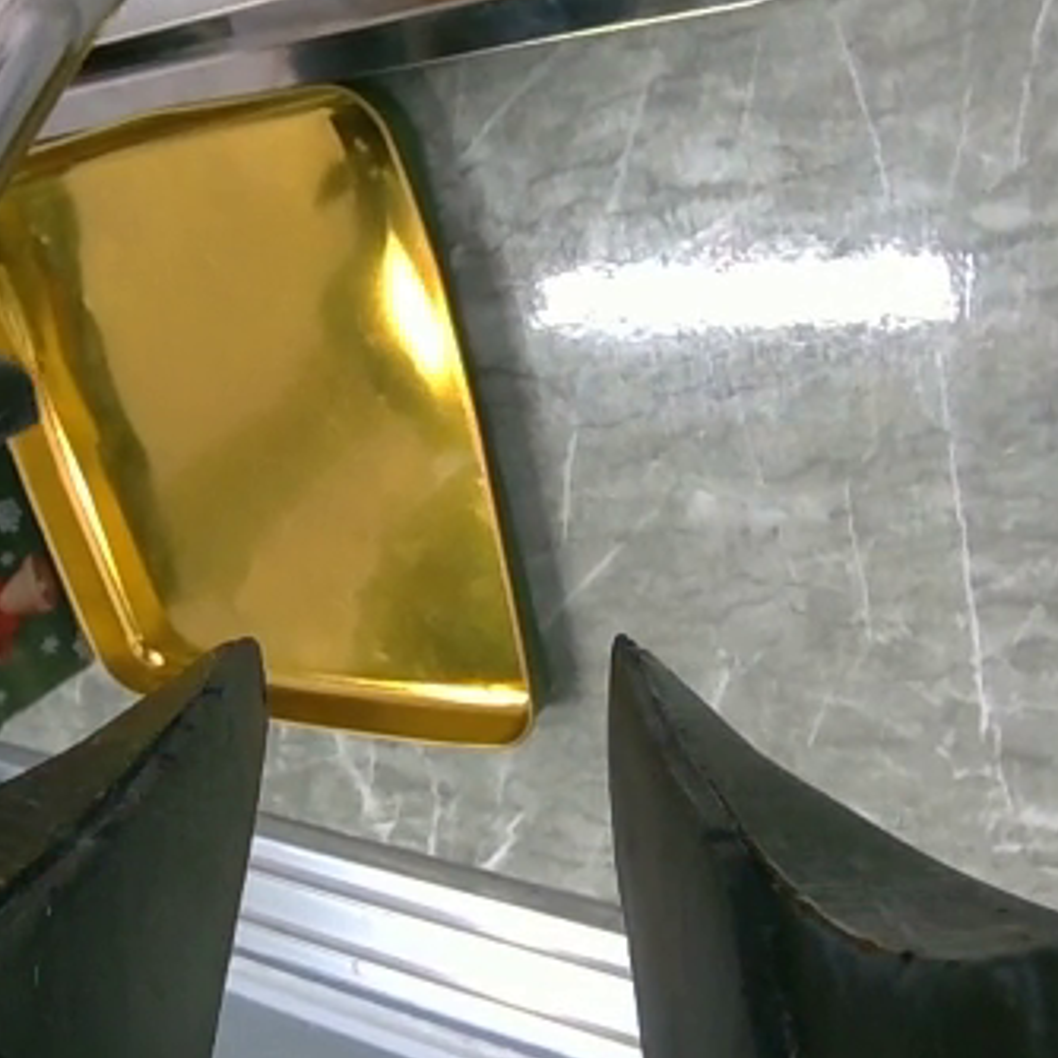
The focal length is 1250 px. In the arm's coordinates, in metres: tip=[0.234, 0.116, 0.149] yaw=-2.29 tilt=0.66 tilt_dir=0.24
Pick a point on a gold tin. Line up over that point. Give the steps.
Gold tin: at (248, 460)
Going straight down, the gripper lands at: (827, 320)
Error right in the image ≈ -0.161 m
Error up in the image ≈ -0.074 m
Image right, in the arm's axes = (cos(yaw), sin(yaw)) = (cos(-2.29), sin(-2.29)) = (-0.659, -0.752)
Image up, in the arm's axes = (-sin(yaw), cos(yaw)) = (0.752, -0.659)
Move = error right × image right + error up × image up = -0.161 × (-0.659, -0.752) + (-0.074) × (0.752, -0.659) = (0.050, 0.170) m
Goal = tip + move = (0.234, 0.116) + (0.050, 0.170) = (0.284, 0.286) m
Length of the move = √(0.050² + 0.170²) = 0.177 m
Lined up already (within 0.02 m)? 0.177 ≥ 0.02, so no
